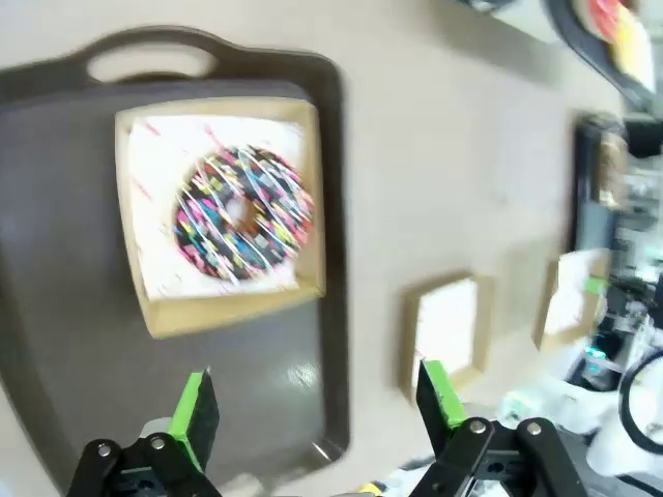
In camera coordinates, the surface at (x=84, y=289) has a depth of 23 centimetres.
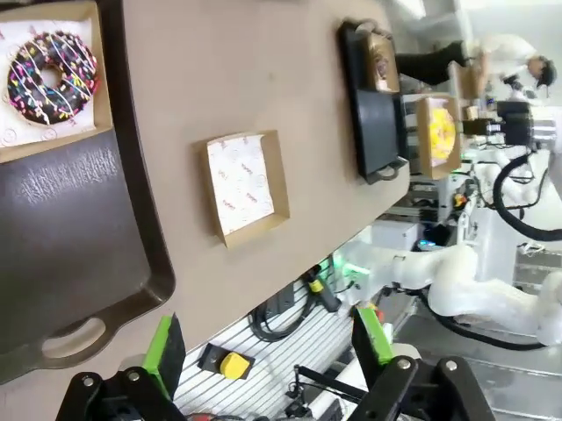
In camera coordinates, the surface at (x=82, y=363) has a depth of 27 centimetres.
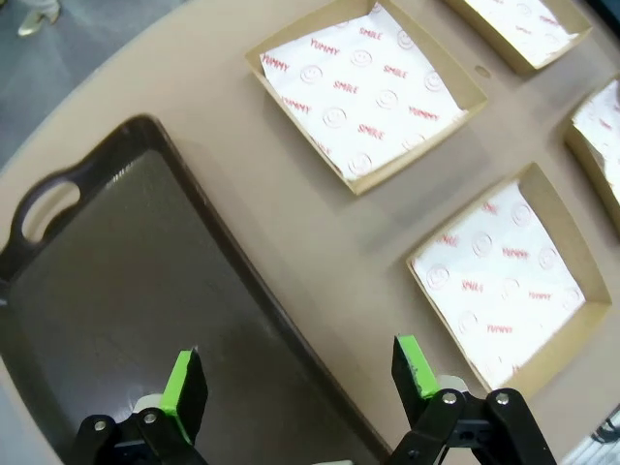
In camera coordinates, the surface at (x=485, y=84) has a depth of 26 centimetres.
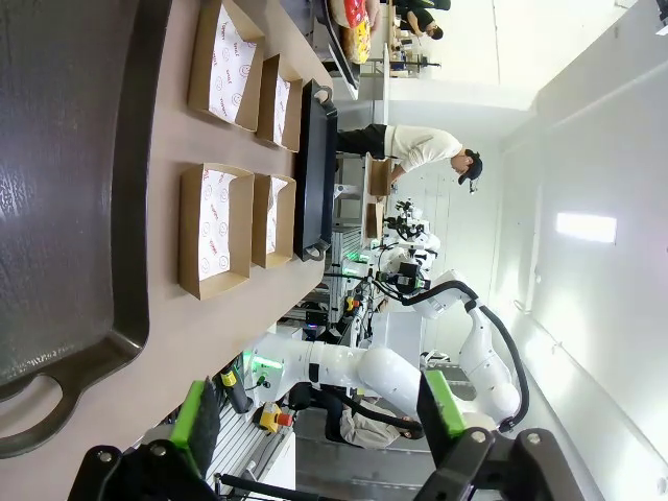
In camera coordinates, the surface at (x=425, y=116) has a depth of 415 centimetres.
